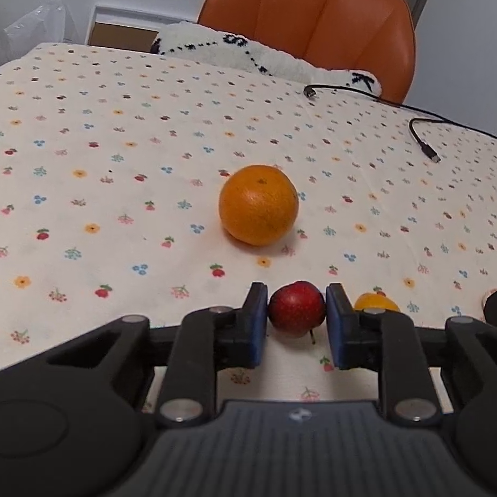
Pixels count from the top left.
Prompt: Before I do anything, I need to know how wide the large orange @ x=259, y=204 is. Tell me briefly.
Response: Approximately 1.6 inches.

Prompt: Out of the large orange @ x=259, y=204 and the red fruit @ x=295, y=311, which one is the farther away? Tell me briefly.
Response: The large orange sits farther back.

